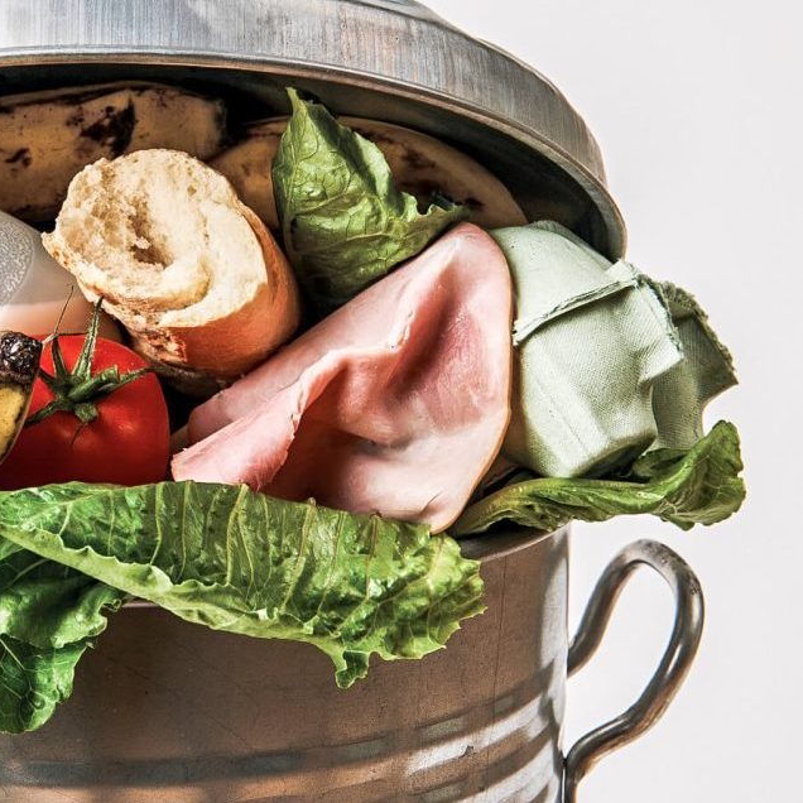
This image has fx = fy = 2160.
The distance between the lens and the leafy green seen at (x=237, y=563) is 50 cm.
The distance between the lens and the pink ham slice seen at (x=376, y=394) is 55 cm.
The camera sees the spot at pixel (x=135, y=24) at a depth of 51 cm.
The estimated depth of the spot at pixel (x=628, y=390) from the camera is 54 cm.
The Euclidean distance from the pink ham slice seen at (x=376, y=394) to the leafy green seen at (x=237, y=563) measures 7 cm.
